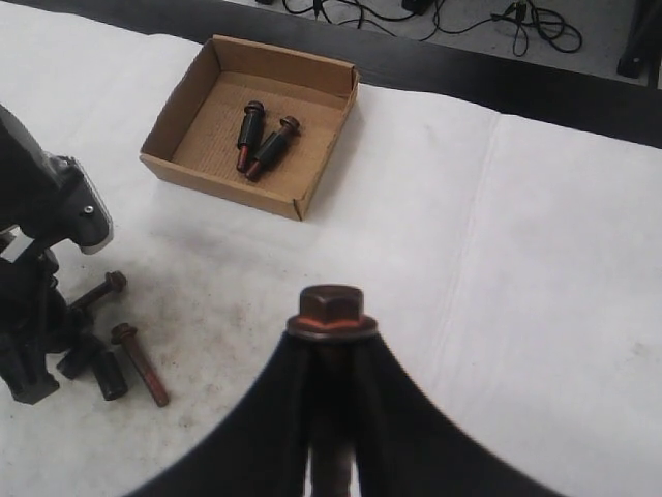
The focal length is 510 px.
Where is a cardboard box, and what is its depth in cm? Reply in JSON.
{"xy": [222, 186], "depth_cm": 44.3}
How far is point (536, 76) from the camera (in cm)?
50.7
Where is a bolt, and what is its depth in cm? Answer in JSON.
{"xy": [331, 312], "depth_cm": 11.2}
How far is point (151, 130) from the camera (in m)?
0.468
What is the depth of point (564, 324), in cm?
39.8
